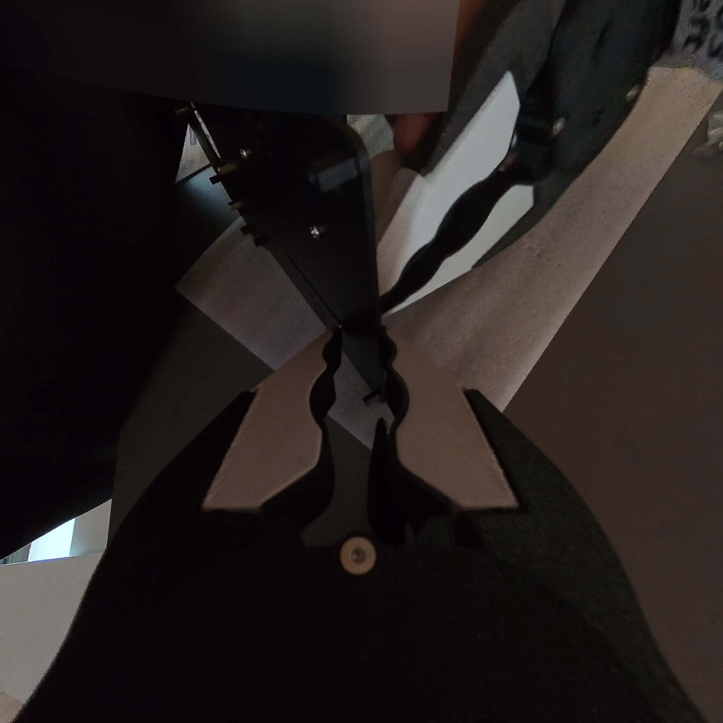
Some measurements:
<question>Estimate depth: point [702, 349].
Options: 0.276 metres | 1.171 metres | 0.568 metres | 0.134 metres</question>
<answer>0.134 metres</answer>
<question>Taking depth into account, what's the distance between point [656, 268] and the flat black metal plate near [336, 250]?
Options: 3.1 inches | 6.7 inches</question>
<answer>6.7 inches</answer>
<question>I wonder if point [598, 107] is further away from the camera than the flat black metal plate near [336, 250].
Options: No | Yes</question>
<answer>Yes</answer>
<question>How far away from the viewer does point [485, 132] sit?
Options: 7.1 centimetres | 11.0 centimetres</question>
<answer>11.0 centimetres</answer>
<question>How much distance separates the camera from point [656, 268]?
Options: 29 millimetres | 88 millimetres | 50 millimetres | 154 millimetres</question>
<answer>154 millimetres</answer>
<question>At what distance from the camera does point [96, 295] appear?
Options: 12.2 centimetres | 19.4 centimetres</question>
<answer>19.4 centimetres</answer>
